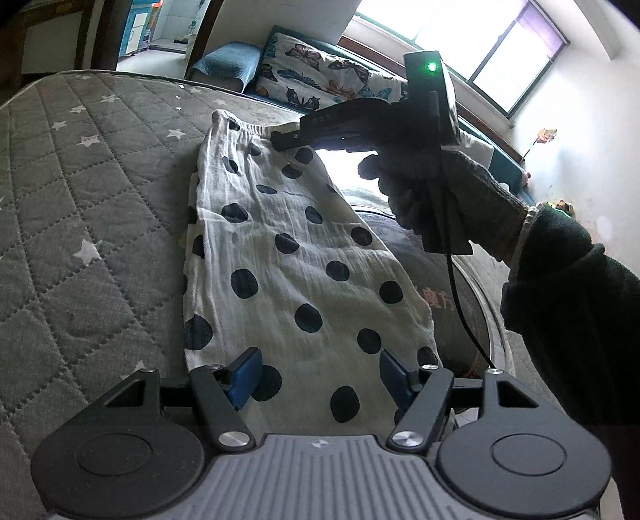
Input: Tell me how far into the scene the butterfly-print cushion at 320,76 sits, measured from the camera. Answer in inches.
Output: About 54.6 inches.
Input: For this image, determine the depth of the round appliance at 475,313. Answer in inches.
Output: About 12.7 inches.
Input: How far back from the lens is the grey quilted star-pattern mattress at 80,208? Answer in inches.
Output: About 6.6 inches.
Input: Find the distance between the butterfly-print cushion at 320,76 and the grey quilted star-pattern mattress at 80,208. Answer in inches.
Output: About 65.0 inches.
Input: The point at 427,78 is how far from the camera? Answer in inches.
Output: About 7.7 inches.
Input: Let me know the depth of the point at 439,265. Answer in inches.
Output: About 13.7 inches.
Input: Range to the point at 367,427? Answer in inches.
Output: About 6.4 inches.
